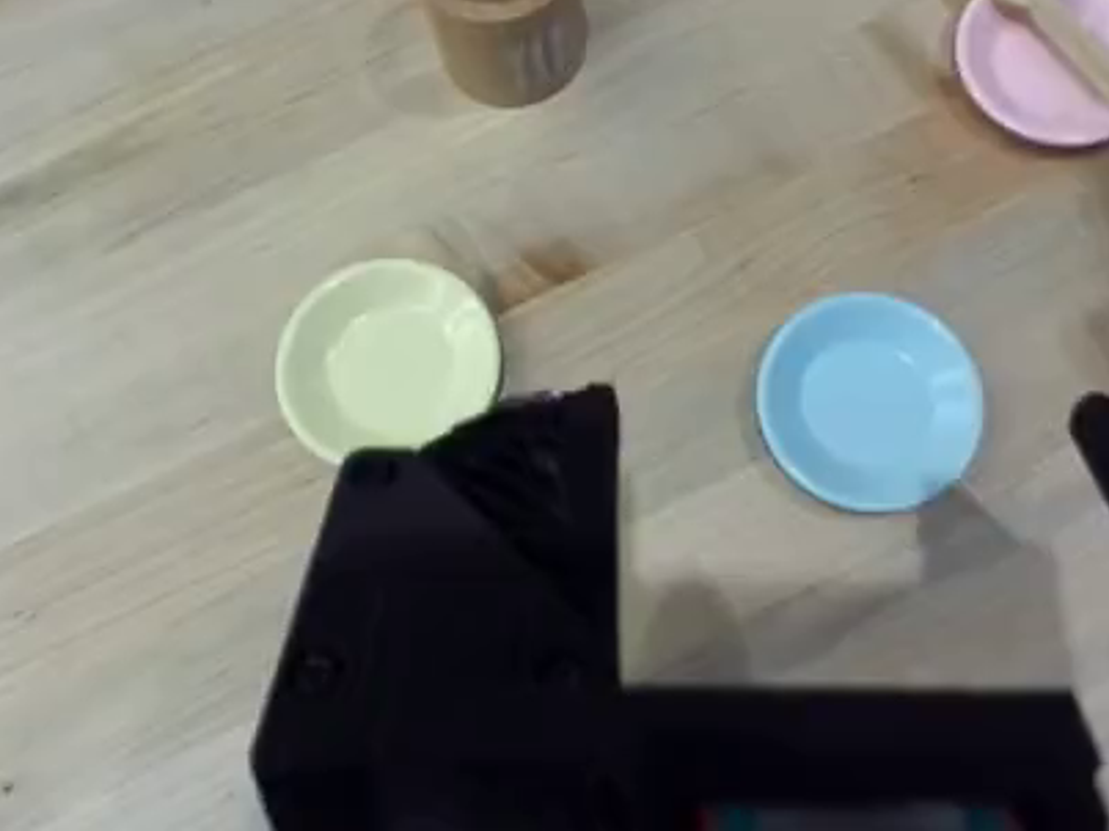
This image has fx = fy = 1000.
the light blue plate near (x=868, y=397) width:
7.9 cm
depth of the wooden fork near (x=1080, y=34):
38.6 cm
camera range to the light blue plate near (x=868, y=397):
35.8 cm
